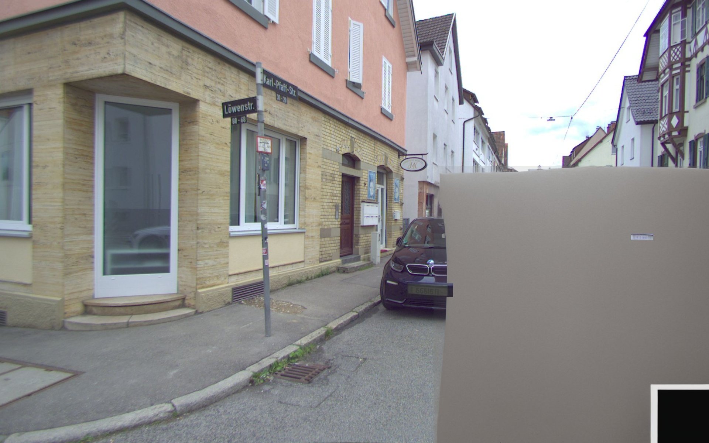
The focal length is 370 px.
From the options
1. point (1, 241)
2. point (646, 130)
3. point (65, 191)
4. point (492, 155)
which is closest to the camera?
point (65, 191)

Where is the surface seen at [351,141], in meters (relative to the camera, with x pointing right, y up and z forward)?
(0.05, 2.01, 10.12)

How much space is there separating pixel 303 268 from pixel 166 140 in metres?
3.69

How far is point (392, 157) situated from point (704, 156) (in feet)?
49.2

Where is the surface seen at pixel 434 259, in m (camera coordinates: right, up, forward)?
(1.31, -0.63, 5.69)

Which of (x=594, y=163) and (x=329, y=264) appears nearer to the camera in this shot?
(x=329, y=264)

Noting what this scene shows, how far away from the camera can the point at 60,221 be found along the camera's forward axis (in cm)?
496

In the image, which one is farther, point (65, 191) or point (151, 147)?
point (151, 147)

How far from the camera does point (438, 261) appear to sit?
568 cm

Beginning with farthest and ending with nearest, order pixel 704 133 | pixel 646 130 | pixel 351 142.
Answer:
pixel 646 130
pixel 704 133
pixel 351 142

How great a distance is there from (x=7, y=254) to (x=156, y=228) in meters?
2.08

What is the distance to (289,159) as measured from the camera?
826 cm

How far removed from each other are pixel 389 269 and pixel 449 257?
998 millimetres

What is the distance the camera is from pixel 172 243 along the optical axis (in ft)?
18.4

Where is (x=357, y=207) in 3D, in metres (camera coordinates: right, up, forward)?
(0.23, 0.27, 10.84)

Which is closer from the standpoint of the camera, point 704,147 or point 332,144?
point 332,144

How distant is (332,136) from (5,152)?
20.1 feet

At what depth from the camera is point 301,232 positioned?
8.03 meters

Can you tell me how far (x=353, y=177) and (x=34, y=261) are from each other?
7.46 metres

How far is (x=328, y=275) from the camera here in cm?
875

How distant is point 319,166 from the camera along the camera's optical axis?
8572mm

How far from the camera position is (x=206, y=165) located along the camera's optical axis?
5672mm

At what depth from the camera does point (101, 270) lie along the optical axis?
536 centimetres
